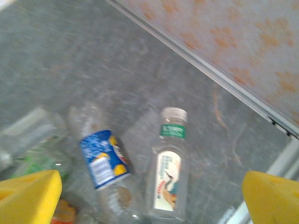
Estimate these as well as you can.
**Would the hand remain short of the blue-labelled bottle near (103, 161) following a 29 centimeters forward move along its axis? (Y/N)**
N

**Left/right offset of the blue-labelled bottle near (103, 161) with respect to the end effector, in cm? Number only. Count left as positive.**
+7.1

